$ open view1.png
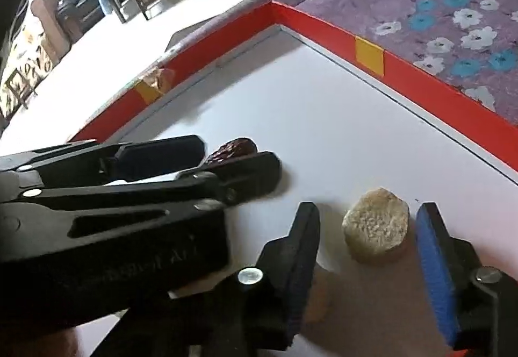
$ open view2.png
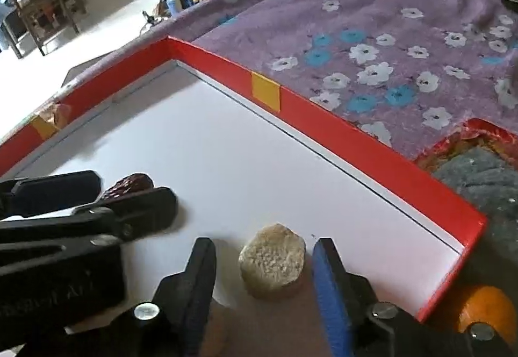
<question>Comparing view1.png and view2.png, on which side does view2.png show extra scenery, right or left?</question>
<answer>right</answer>
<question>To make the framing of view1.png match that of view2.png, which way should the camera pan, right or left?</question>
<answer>right</answer>
